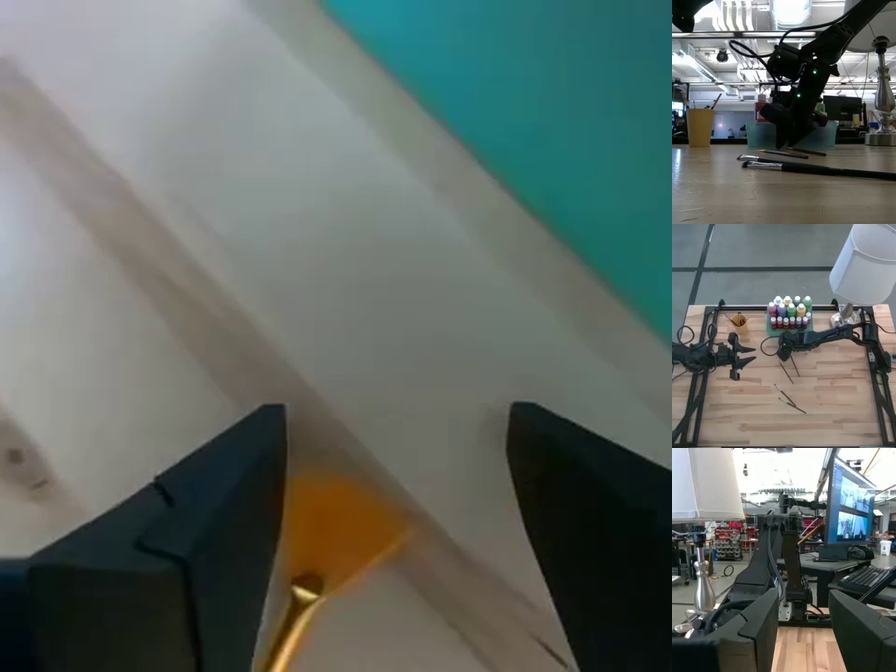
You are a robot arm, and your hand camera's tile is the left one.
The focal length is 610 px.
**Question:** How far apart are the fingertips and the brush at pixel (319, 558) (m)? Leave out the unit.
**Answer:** 0.028

